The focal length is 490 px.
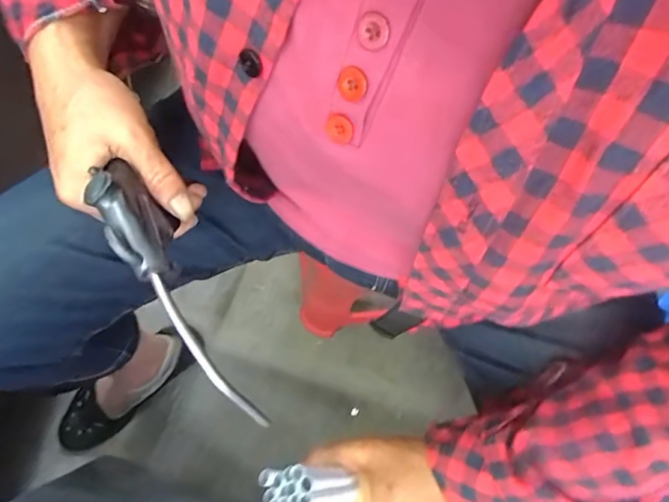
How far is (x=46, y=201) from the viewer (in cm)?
36.0

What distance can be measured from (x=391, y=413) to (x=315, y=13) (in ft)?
2.308

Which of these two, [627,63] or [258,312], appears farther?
[258,312]

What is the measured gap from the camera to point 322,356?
2.641 feet

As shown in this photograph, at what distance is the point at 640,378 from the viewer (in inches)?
10.86

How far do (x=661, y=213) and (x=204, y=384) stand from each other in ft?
2.468

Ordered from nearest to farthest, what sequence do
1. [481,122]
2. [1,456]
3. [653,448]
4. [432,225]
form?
[481,122]
[432,225]
[653,448]
[1,456]

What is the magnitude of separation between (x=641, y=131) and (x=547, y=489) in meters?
0.221

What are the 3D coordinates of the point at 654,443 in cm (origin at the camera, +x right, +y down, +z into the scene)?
(16.6, 10.0, 25.8)

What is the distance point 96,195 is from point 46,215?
0.134 meters

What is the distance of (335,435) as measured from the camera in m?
0.764

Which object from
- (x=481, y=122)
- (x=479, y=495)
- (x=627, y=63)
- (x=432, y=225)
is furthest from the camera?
(x=479, y=495)

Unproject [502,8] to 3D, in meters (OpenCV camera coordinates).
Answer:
(0.051, -0.073, 0.149)

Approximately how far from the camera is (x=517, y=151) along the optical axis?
16.8cm

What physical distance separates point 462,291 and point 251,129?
12.6cm

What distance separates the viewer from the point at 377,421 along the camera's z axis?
78.0 cm

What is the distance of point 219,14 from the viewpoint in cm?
19.8

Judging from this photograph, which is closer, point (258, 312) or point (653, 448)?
point (653, 448)

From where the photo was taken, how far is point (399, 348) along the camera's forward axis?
82.4 centimetres

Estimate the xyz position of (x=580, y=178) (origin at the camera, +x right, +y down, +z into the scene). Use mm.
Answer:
(80, -23, 160)

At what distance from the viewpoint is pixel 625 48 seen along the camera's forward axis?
0.139 meters

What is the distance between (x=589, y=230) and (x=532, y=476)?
0.573ft

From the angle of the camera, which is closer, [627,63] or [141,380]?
[627,63]
